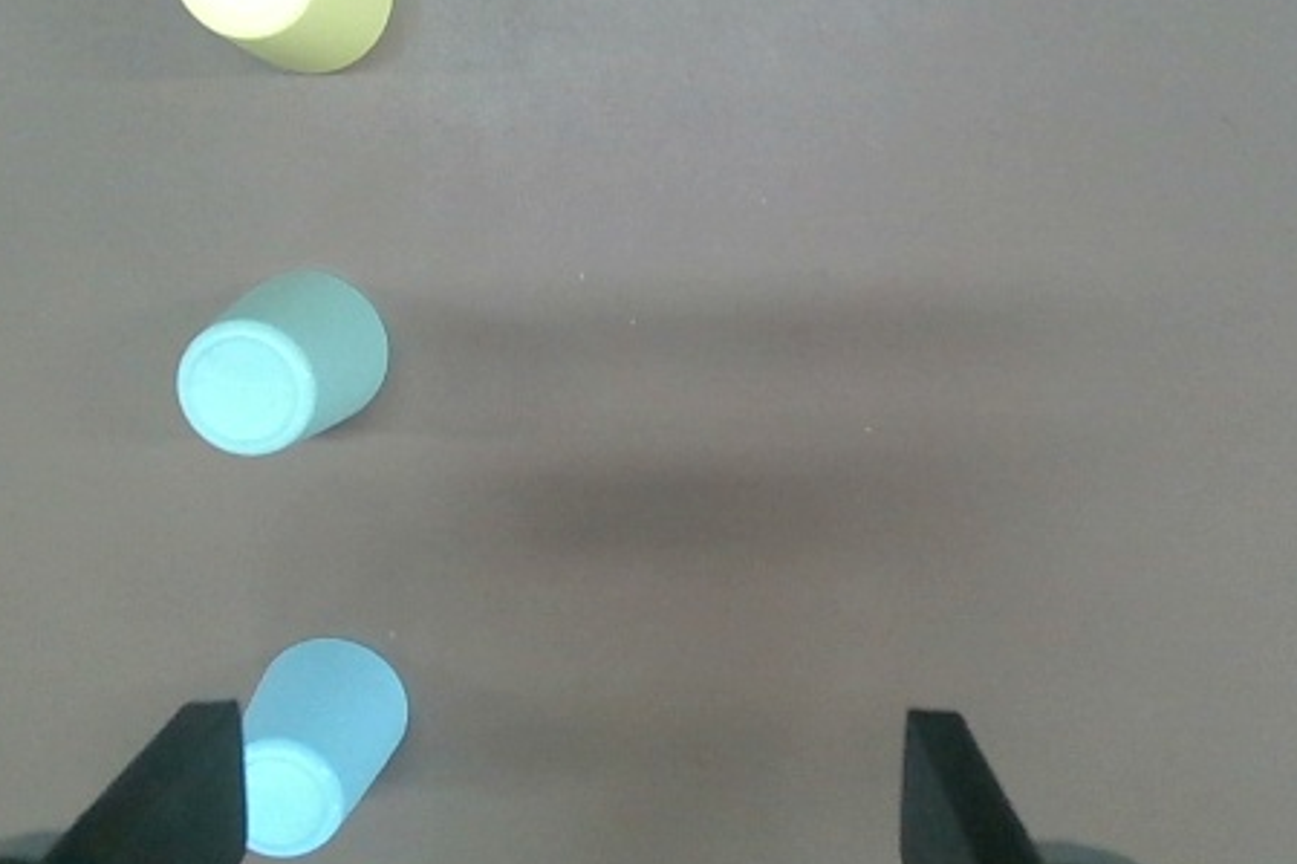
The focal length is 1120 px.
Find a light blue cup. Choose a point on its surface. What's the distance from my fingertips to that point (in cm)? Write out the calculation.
Where the fingertips would meet: at (586, 735), depth ≈ 16.4 cm
Light blue cup: at (313, 746), depth ≈ 48.0 cm
Ahead = object depth - fingertip depth = 48.0 - 16.4 = 31.6 cm
Right of the fingertips ≈ -13.9 cm
Down from the fingertips ≈ 12.1 cm
Total distance = √(ahead² + right² + down²) = √(31.6² + (-13.9)² + 12.1²) = 36.6 cm
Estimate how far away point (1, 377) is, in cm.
53.1
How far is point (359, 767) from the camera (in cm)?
50.3
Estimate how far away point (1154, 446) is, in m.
0.534
